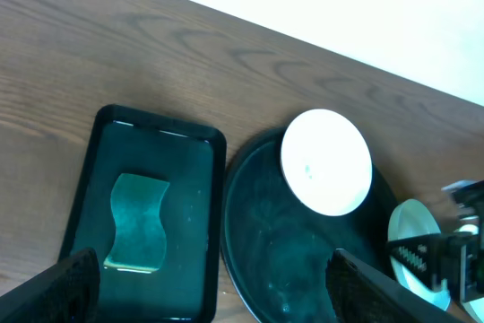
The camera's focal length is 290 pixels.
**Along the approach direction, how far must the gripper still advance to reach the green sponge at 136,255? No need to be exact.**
19 cm forward.

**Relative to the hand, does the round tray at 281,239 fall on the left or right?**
Right for the round tray at 281,239.

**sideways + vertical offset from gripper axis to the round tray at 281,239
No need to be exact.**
It's 11 cm right and 23 cm down in the gripper's frame.

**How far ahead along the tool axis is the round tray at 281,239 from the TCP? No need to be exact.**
Around 28 cm to go.

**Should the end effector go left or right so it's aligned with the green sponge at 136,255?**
Easy: left.

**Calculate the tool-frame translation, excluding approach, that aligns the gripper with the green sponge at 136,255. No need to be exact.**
Go 9 cm left and 18 cm down.

